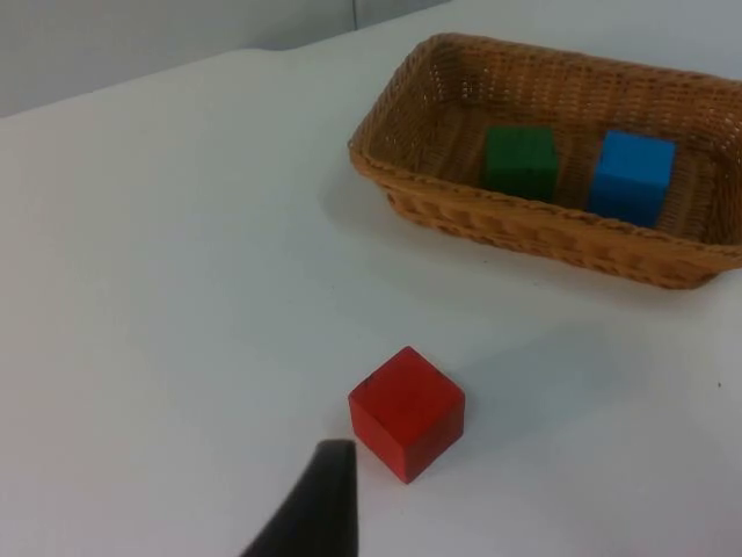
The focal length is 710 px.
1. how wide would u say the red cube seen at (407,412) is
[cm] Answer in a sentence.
I'd put it at 6.5 cm.
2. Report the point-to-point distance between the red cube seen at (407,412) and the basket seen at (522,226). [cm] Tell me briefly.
Approximately 17.4 cm.
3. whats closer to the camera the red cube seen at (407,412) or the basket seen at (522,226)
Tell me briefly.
Going with the red cube.
